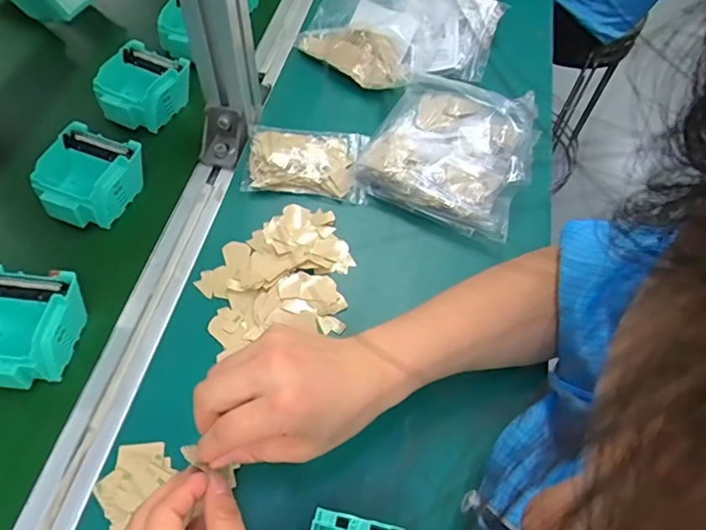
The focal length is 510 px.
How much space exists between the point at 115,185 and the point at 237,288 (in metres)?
0.144

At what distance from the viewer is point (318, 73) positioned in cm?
56.0

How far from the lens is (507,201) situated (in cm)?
46.0

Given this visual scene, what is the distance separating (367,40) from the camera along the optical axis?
1.764 feet

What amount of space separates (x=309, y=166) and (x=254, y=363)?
245 millimetres

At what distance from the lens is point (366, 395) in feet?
0.968

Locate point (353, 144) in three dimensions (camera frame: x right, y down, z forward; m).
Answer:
(0.000, -0.117, 0.500)

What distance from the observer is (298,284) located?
42.9cm

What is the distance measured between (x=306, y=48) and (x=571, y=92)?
808mm

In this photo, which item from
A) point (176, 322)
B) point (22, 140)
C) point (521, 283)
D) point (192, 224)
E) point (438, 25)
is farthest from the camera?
point (438, 25)

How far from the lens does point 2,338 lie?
0.370 metres

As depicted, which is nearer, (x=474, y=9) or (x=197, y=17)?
(x=197, y=17)

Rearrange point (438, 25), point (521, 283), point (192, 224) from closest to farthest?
point (521, 283) < point (192, 224) < point (438, 25)

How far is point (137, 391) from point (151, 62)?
1.107ft

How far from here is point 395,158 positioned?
471 mm

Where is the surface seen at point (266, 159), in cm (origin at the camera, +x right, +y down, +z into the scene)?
(-7.9, -9.7, 47.4)

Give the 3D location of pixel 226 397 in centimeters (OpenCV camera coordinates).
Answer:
(-6.8, 7.1, 27.6)

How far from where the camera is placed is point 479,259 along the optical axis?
46.5cm

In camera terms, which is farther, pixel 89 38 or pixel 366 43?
pixel 89 38

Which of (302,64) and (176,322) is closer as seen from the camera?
(176,322)

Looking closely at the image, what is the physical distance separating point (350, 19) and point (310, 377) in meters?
0.461

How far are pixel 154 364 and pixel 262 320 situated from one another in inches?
3.42

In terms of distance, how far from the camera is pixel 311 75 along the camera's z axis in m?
0.560
